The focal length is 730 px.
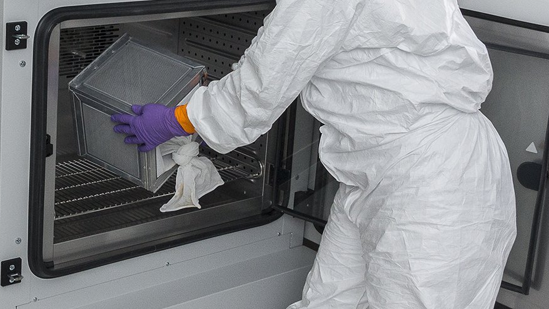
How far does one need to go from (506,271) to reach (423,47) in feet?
2.05

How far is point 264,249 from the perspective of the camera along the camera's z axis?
215 cm

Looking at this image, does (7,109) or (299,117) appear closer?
(7,109)

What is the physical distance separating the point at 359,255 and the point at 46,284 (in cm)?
74

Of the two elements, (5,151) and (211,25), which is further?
(211,25)

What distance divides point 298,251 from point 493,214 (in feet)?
2.63

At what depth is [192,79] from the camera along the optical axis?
1.72m

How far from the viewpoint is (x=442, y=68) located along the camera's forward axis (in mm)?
1512

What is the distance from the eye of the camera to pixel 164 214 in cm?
195

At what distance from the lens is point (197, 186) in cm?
179

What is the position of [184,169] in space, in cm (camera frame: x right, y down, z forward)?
(-22, 4, 175)

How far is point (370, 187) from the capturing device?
1.61 meters

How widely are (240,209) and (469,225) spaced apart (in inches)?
28.4

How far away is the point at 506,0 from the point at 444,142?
1.19ft

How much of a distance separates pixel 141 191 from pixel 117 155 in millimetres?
335

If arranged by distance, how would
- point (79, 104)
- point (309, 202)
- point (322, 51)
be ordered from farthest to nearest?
point (309, 202) > point (79, 104) > point (322, 51)

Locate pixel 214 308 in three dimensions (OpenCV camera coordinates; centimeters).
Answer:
(-16, 41, 194)

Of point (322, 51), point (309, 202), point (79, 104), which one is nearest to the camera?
point (322, 51)

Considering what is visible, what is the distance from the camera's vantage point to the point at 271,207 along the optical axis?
2101 mm

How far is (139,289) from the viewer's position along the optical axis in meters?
1.86

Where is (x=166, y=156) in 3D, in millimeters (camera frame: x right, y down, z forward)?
(-261, 5, 1749)

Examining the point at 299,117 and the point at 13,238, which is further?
the point at 299,117

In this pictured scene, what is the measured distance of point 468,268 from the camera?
5.24 feet
